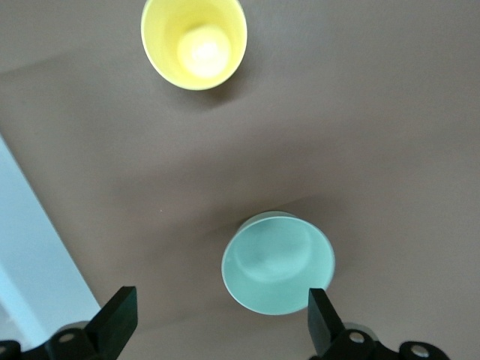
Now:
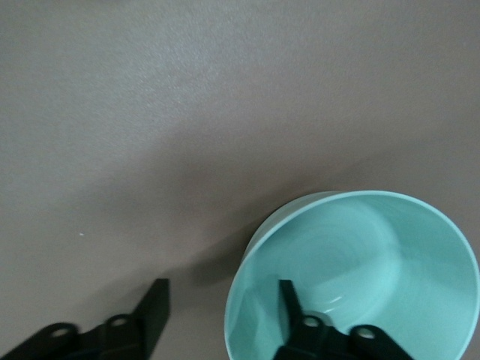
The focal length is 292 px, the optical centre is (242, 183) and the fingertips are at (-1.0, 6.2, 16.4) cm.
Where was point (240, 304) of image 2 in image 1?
[230, 255]
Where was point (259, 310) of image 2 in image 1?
[238, 261]
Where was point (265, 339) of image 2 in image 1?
[240, 274]
